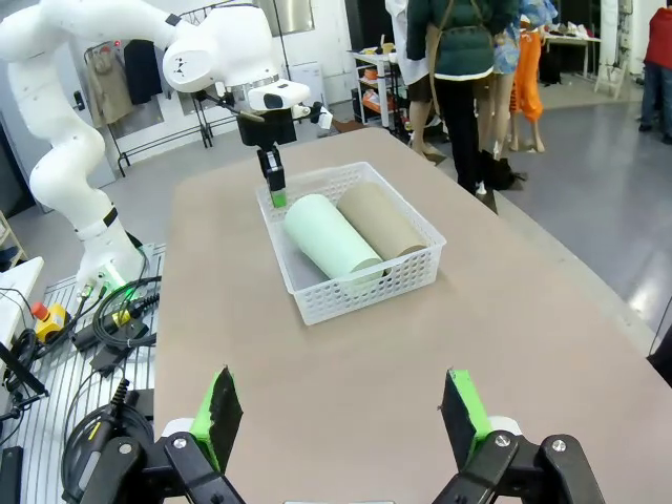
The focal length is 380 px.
[INFO] the table located at (264, 348) observed depth: 47.3cm
[INFO] point (589, 43) compared to point (336, 339), nearer: Point (336, 339)
[INFO] point (235, 238) depth estimate: 67.6cm
[INFO] Euclidean point (235, 238)–the table located at (264, 348): 27.0cm
[INFO] range to point (385, 270): 46.4cm
[INFO] point (258, 174) or point (606, 477) in front: Point (606, 477)
[INFO] point-to-point distance point (336, 339)–point (50, 328): 70.6cm
